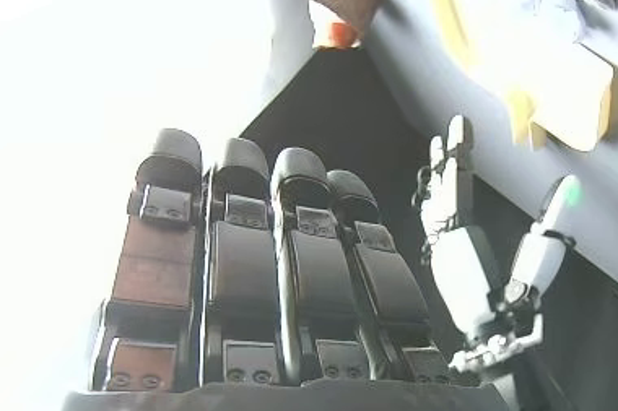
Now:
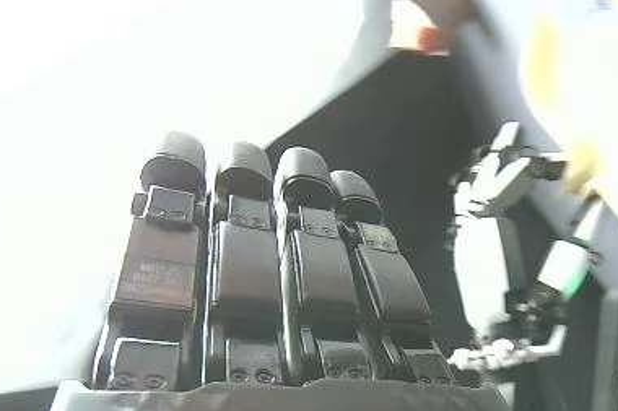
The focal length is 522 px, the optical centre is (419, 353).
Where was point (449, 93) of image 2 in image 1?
[372, 85]
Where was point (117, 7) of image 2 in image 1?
[47, 61]
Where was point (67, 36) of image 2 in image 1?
[5, 98]
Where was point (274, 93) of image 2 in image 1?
[208, 116]
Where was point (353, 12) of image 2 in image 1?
[266, 25]
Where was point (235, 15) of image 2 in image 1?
[157, 49]
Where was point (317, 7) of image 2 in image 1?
[232, 26]
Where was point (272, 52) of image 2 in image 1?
[199, 77]
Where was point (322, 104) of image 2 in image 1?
[256, 118]
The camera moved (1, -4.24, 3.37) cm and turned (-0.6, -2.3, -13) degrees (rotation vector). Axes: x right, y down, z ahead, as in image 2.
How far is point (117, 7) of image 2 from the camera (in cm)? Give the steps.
In image 1: (47, 61)
Lens distortion: too large to triangulate
Estimated depth ≈ 48.4 cm
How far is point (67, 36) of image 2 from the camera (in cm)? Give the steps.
In image 1: (5, 98)
Lens distortion: too large to triangulate
Estimated depth ≈ 48.3 cm
